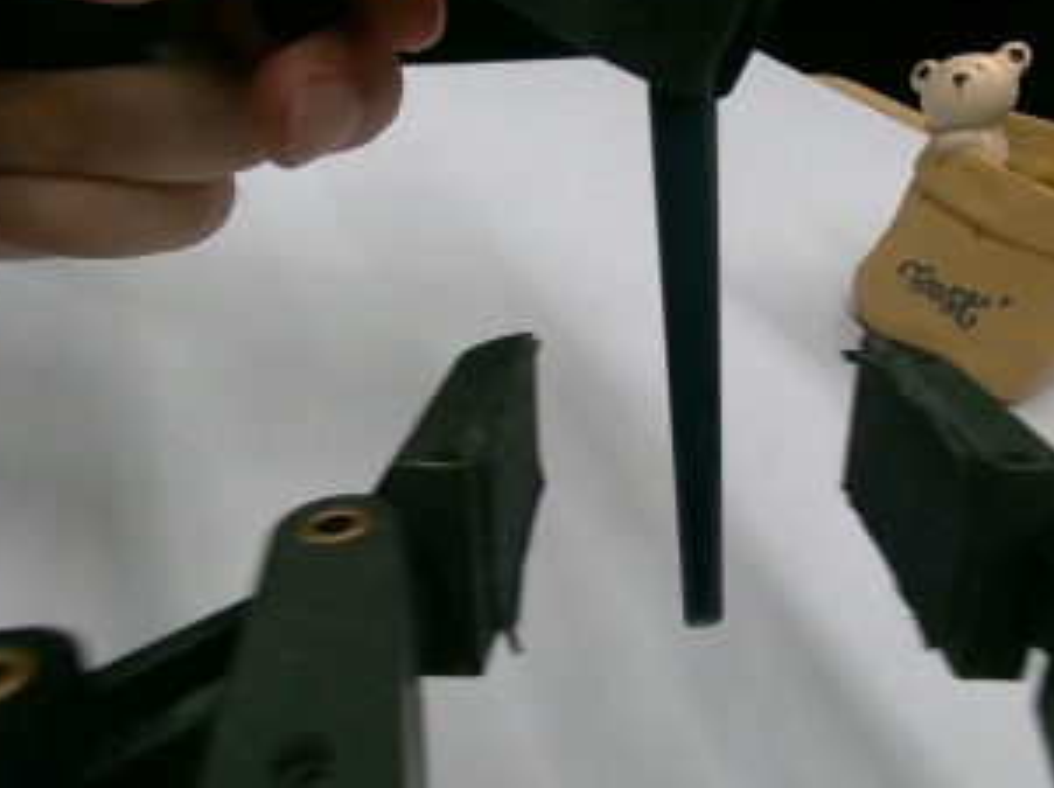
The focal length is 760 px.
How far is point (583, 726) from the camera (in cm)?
15.6
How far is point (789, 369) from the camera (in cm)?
26.6
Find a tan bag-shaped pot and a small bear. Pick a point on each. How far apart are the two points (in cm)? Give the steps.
Tan bag-shaped pot: pixel (989, 281), depth ≈ 24.1 cm
Small bear: pixel (968, 82), depth ≈ 23.0 cm
Offset in the image plane ≈ 6.0 cm
Depth offset = 24.1 - 23.0 = 1.1 cm
Total distance = sqrt(offset in the image plane^2 + depth offset^2) = sqrt(6.0^2 + 1.1^2) = 6.1 cm
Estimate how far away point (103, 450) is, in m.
0.198
